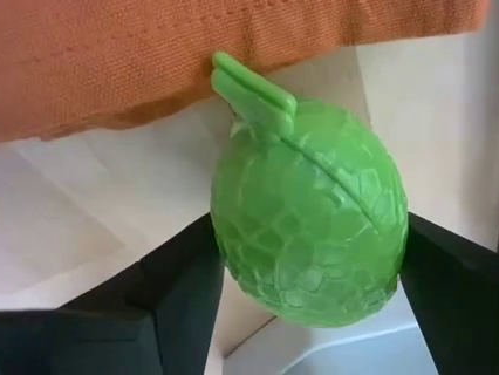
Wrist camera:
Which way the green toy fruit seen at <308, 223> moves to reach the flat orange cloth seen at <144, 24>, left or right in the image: left.
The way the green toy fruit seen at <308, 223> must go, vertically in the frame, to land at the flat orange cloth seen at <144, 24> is up.
